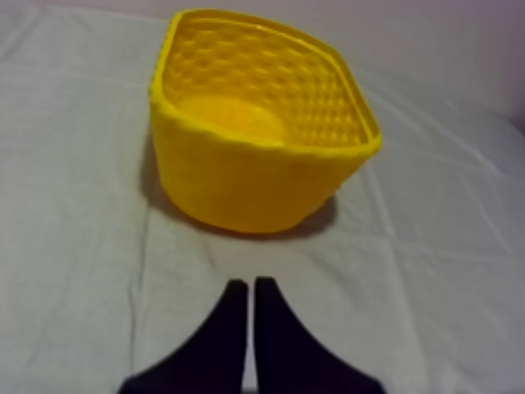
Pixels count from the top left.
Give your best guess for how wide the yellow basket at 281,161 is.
154 mm
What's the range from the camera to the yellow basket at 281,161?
262 mm
